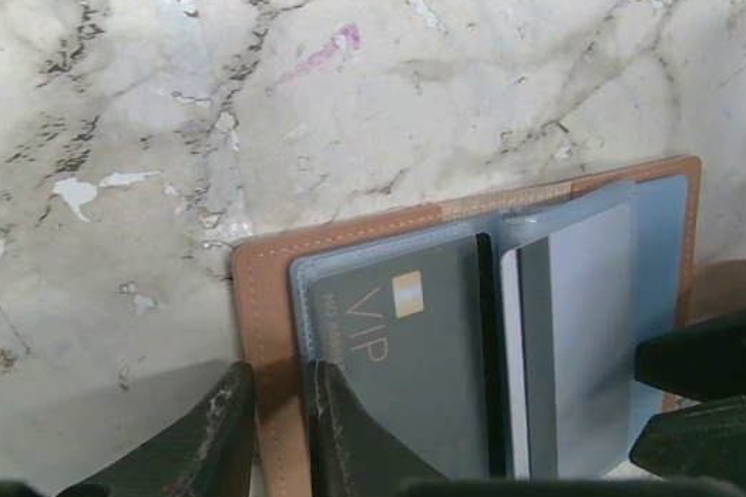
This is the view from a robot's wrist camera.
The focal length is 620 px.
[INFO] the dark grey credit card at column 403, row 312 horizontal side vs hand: right
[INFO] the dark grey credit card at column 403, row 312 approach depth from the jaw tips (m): 0.021
